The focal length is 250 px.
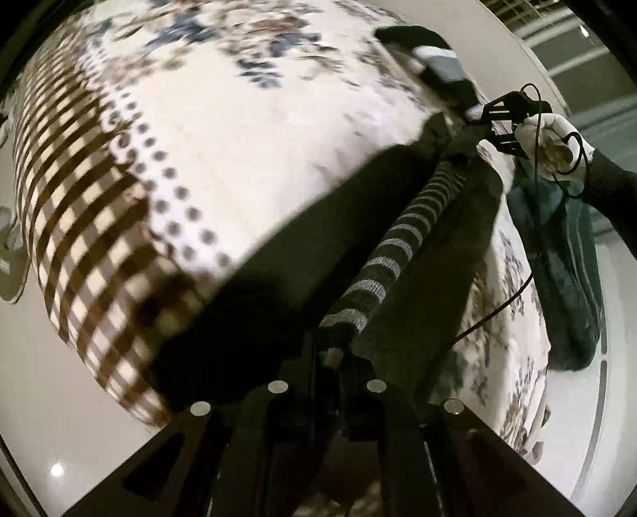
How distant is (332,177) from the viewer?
0.23 m

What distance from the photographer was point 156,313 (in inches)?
5.14

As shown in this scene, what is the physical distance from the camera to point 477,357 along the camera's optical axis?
303 mm

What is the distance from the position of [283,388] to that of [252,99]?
24.1 cm

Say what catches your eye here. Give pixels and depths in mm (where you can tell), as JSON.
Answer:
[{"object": "bed", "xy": [248, 130], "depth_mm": 191}, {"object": "pale floor", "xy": [48, 403]}]

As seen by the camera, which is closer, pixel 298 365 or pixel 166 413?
pixel 298 365

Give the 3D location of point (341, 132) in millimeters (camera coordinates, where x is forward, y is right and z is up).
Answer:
(250, 25, 140)

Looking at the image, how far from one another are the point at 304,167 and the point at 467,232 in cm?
26.8

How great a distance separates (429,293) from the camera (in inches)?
10.02

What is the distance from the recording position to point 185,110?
164 mm

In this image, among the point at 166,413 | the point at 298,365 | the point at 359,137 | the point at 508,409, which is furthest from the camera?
the point at 508,409

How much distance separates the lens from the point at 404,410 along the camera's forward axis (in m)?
0.06

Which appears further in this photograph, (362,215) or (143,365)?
(362,215)

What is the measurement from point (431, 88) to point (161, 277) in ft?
1.87

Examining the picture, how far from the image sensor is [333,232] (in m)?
0.21

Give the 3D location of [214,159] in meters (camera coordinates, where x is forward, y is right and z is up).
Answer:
(0.170, -0.081, 0.078)

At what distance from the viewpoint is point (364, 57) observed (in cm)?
34.7

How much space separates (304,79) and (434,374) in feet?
1.25
